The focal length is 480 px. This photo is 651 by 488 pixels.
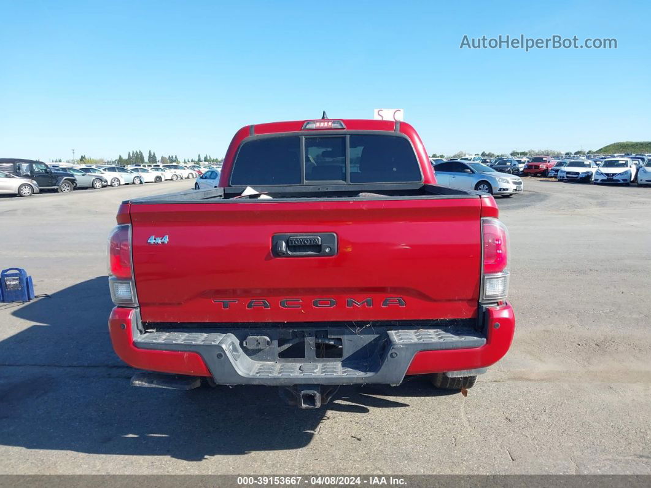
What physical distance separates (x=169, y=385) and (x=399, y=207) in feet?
6.02

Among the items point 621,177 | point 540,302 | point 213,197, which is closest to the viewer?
point 213,197

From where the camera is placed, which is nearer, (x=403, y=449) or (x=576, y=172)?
(x=403, y=449)

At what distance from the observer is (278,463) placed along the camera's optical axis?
3080 mm

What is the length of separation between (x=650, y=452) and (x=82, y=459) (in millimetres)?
3698

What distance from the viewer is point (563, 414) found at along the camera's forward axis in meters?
3.63

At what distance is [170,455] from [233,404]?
30.0 inches

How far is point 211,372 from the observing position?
2.85 meters

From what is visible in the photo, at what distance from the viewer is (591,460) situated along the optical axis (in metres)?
3.05

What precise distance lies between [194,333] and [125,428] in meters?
1.16

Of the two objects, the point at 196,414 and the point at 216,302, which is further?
the point at 196,414

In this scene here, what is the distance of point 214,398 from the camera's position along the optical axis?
4.00m

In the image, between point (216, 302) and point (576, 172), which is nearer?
point (216, 302)

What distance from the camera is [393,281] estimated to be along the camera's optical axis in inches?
113

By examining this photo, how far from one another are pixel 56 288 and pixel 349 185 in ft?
17.3

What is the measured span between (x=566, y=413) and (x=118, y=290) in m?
3.33

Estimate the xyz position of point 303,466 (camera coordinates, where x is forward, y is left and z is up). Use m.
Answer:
(3.05, 0.14, -1.41)

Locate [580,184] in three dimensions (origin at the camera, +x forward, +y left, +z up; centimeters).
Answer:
(3119, -1659, 388)

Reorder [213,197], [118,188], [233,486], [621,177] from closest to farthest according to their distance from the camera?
[233,486] < [213,197] < [621,177] < [118,188]

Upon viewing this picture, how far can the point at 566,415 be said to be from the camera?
3.61m

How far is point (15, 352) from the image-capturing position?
16.4ft

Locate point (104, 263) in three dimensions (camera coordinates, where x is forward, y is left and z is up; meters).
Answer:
(9.09, 4.18, -0.37)

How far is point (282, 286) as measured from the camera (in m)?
2.89
